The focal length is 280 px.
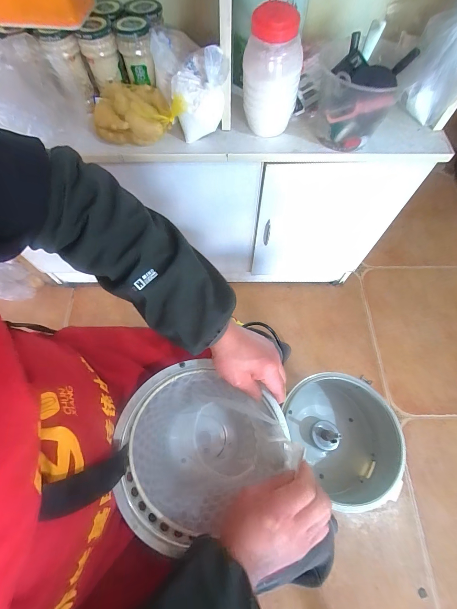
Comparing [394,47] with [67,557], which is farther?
[394,47]

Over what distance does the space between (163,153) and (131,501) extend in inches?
23.93

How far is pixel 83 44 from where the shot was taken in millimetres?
528

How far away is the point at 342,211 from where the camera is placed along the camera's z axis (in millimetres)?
759

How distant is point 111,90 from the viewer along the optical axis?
1.901 feet

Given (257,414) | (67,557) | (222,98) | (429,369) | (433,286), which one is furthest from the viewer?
(433,286)

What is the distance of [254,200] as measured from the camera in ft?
2.34

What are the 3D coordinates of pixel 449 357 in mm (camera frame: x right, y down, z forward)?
(845, 202, 1056)

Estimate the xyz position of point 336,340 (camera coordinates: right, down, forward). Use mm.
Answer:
(419, 140, 1072)

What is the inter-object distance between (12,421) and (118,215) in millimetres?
209

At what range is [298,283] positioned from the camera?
117.0cm

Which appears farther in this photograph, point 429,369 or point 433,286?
point 433,286

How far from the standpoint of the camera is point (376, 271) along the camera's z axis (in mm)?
1224

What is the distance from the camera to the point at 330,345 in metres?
1.07

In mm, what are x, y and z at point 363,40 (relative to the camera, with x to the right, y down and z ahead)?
(261, -512, 537)

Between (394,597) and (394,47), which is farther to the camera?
(394,597)

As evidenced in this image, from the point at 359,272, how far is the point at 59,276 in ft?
4.09

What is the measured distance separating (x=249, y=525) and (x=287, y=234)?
0.72 metres

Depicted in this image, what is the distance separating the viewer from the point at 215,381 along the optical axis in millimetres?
414

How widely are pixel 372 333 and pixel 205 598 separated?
1.02m

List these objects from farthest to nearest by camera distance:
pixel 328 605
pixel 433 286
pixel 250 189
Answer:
pixel 433 286, pixel 328 605, pixel 250 189

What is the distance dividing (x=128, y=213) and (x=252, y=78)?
403 mm

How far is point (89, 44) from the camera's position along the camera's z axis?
1.734ft
